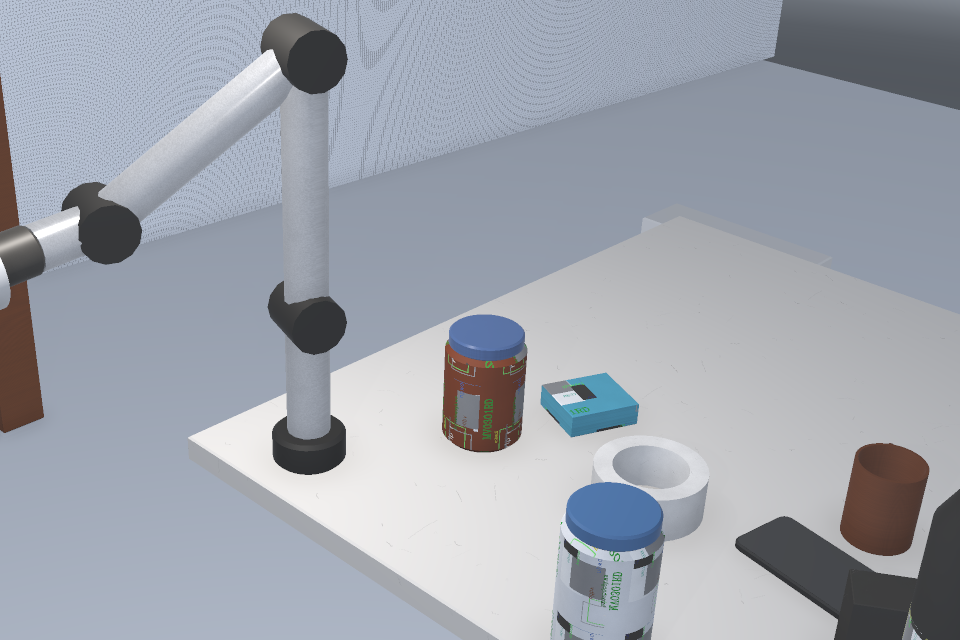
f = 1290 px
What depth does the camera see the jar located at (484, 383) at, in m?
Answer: 1.31 m.
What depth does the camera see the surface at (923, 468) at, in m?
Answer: 1.22 m.
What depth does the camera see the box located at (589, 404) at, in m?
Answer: 1.40 m.
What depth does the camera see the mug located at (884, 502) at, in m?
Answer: 1.20 m.
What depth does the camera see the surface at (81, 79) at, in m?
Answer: 3.55 m.
